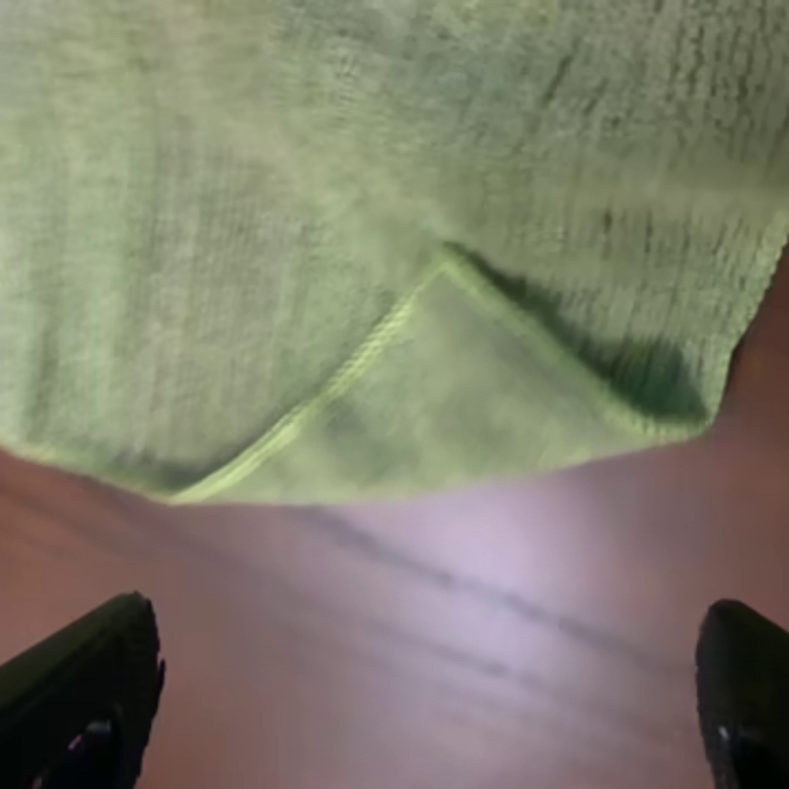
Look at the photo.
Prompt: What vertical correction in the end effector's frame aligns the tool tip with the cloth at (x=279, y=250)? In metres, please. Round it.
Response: up: 0.03 m

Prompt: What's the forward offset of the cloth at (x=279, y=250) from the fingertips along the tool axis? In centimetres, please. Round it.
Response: about 10 cm

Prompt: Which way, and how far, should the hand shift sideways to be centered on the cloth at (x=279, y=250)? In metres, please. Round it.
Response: left: 0.04 m

